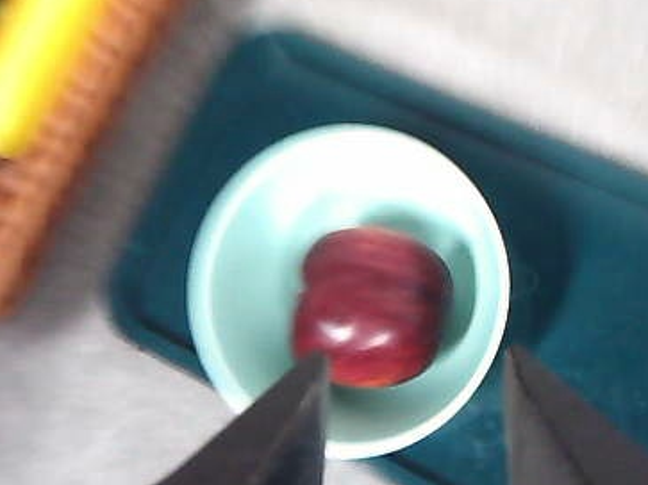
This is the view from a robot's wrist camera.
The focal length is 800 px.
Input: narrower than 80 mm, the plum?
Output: yes
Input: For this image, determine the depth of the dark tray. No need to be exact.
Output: That's 333 mm.
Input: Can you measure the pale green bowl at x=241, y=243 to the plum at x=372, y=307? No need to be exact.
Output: Roughly 65 mm.
